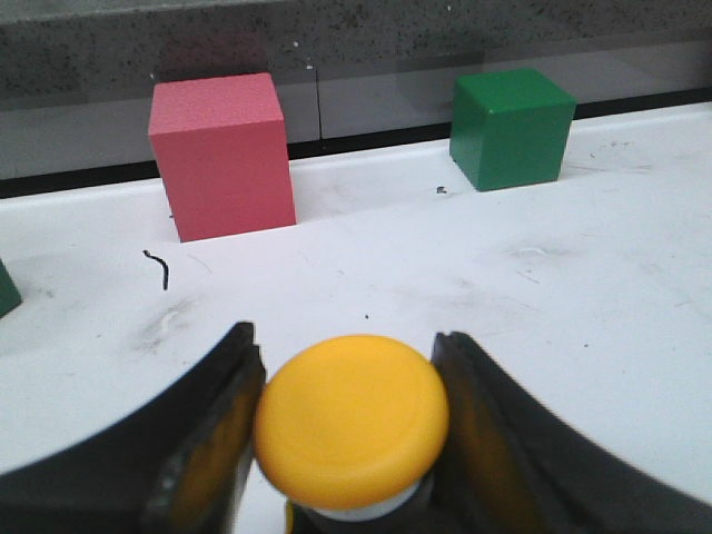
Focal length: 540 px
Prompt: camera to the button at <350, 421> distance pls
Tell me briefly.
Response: Along the camera's viewing axis, the button at <350, 421> is 0.097 m out.

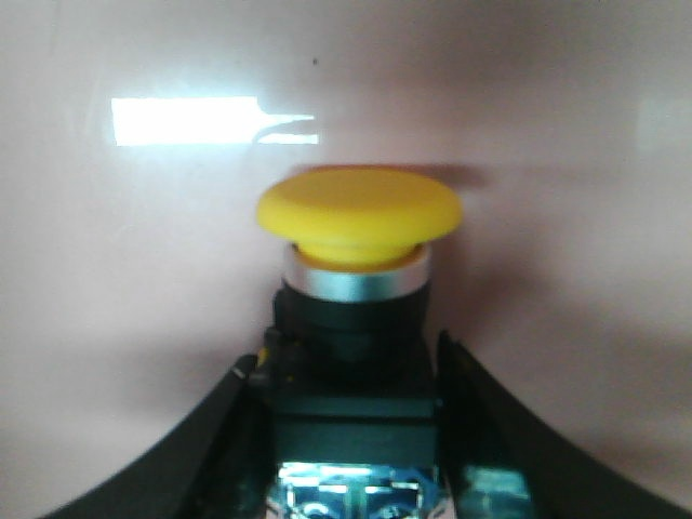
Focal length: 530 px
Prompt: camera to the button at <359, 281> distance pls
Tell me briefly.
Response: Along the camera's viewing axis, the button at <359, 281> is 0.093 m out.

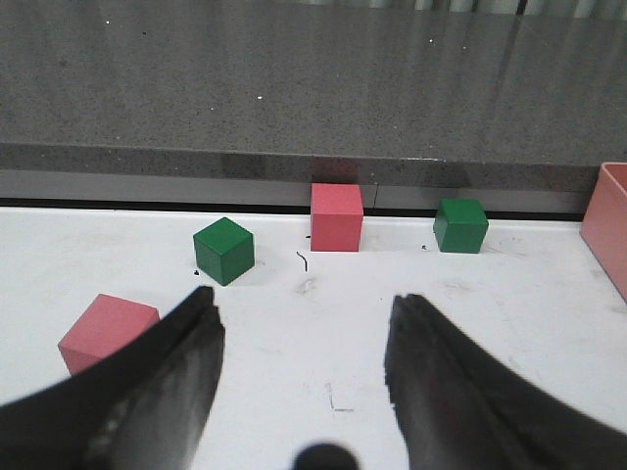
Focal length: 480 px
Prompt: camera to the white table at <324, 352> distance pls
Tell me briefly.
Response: Along the camera's viewing axis, the white table at <324, 352> is 0.477 m out.

